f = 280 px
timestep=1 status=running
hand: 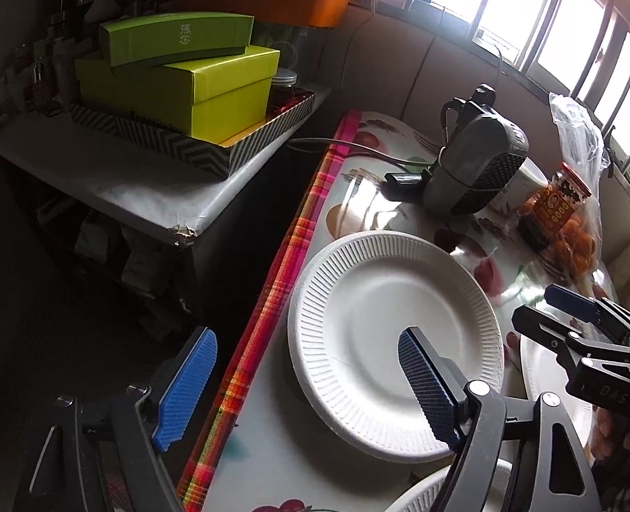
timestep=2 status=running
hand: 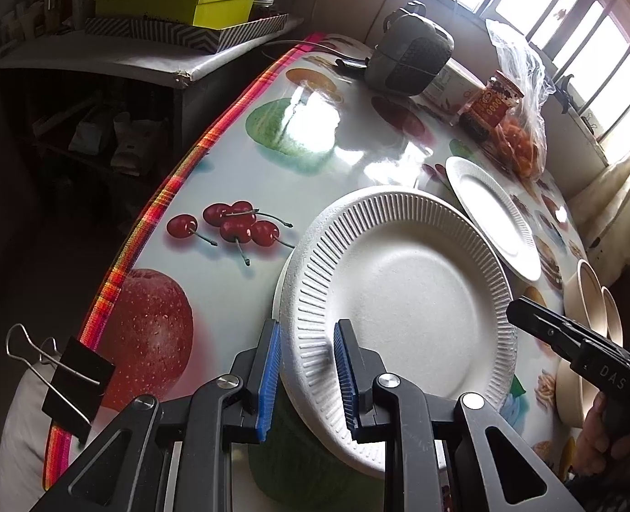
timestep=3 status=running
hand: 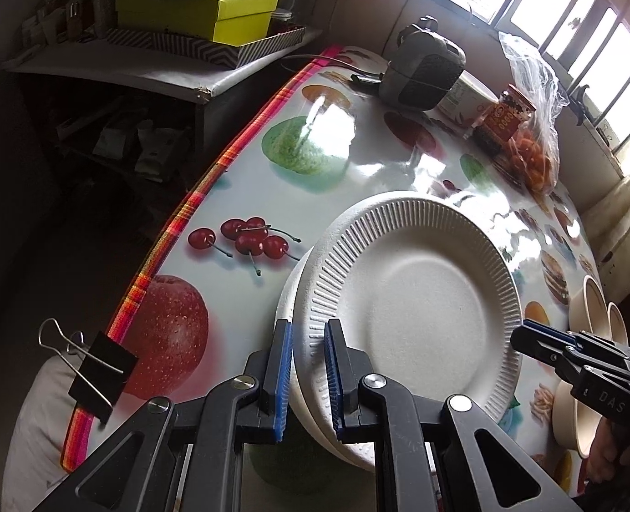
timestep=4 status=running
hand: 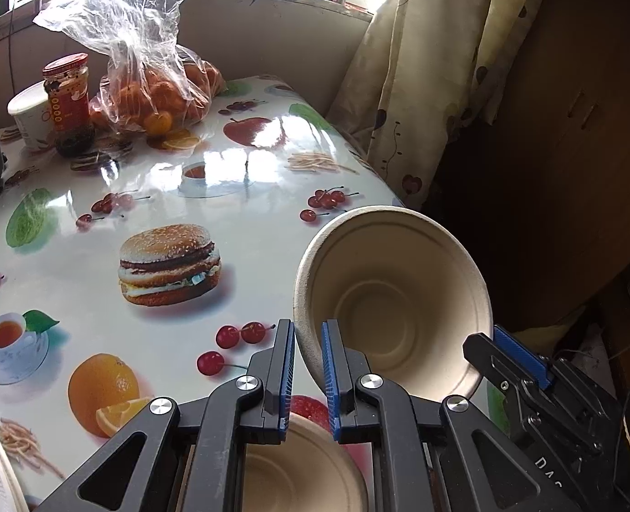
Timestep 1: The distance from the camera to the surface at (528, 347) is 19.4cm.
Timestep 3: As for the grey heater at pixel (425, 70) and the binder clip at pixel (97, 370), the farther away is the grey heater.
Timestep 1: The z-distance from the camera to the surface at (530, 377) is 17.0cm.
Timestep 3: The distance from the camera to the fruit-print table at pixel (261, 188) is 21.6cm.
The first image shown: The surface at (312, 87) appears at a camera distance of 49.1cm.
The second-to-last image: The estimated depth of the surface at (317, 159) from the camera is 25.1cm.
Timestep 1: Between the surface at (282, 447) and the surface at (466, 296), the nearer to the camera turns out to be the surface at (282, 447).
